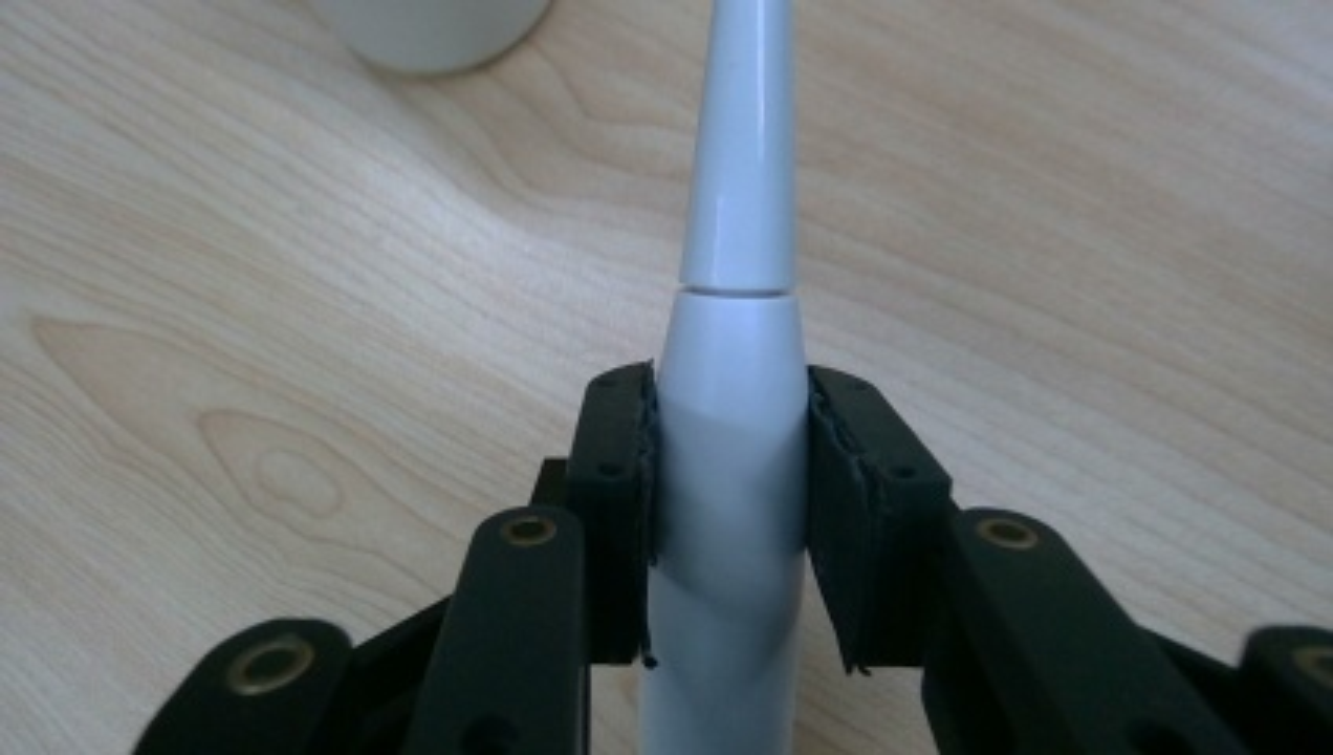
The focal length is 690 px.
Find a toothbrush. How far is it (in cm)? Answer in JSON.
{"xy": [724, 577], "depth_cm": 9.0}
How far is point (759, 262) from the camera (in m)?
0.088
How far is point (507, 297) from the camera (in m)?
0.175
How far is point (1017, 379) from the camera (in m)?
0.161
